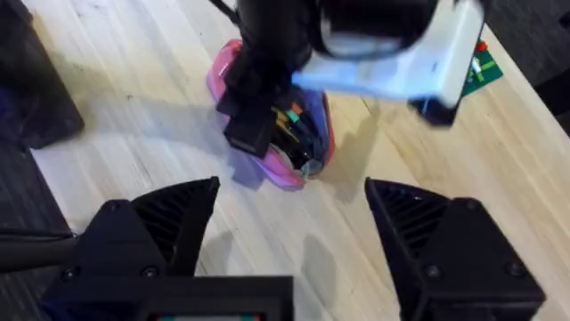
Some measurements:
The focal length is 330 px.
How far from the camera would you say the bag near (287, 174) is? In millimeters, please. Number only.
428
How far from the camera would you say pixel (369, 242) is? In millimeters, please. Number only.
477
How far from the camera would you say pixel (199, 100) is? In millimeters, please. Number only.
479
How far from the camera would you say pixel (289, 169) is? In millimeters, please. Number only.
428
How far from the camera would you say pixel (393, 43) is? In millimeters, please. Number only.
232
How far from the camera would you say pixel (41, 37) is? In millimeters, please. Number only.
457
